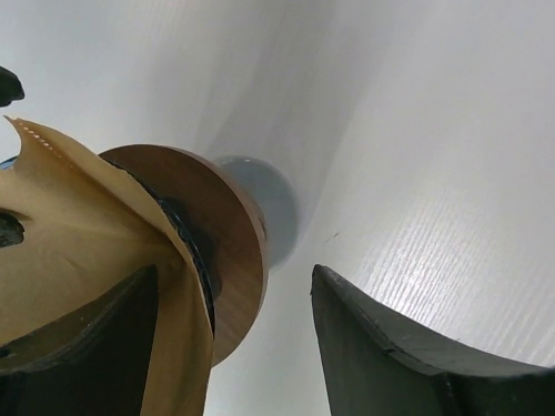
Input: Distance between end-effector fingertips and the collar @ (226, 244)? (Unit: mm) Leave out the unit.
Output: 19
Input: Does the filter appear on the left or right relative to the tool tip?
Output: left
Input: Tell me how far into the scene the filter sits, measured from the camera. (Unit: mm) Leave out the unit.
Output: 133
